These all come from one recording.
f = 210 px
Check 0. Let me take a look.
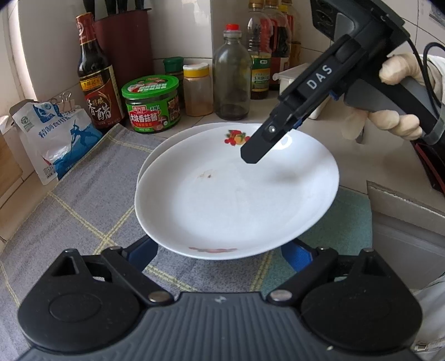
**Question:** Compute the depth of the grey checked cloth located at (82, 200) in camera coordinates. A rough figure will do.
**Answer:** 0.24 meters

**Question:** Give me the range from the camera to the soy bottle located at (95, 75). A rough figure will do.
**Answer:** 0.27 meters

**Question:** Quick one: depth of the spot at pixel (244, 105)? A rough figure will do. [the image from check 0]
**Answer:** 0.35 meters

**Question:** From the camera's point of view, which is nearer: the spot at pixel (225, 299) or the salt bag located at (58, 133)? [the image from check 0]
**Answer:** the spot at pixel (225, 299)

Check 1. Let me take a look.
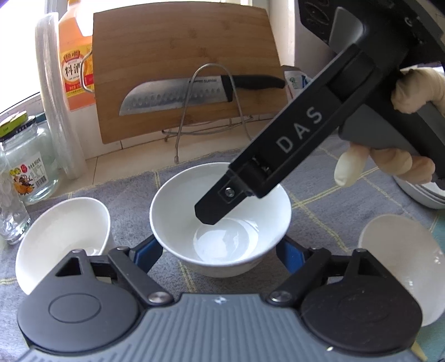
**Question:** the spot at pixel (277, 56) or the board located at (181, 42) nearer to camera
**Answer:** the board located at (181, 42)

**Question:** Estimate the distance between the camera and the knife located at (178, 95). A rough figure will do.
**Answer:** 0.30 meters

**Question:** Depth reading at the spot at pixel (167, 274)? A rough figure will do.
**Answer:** 0.17 meters

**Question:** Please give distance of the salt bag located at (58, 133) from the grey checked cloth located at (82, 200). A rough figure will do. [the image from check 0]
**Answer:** 0.13 meters

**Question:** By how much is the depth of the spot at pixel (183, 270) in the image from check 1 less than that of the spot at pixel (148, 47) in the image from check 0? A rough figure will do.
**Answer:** 0.17 meters

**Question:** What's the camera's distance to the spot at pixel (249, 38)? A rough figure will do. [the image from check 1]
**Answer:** 0.33 meters

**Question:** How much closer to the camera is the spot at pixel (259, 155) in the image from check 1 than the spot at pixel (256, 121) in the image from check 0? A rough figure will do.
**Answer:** 0.29 meters

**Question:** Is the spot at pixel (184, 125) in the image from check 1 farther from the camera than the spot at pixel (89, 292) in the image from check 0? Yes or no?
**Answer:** yes

